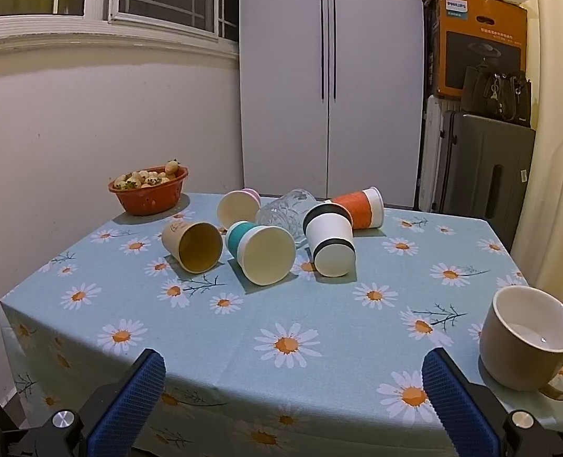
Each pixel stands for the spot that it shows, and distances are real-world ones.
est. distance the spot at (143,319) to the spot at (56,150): 68.3 centimeters.
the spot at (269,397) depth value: 24.6 centimeters.
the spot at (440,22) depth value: 107.0 centimeters.
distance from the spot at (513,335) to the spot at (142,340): 36.0 centimeters.
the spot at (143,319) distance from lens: 34.3 centimeters.
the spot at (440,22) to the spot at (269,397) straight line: 151.7 centimeters.
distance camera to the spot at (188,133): 137.9 centimeters.
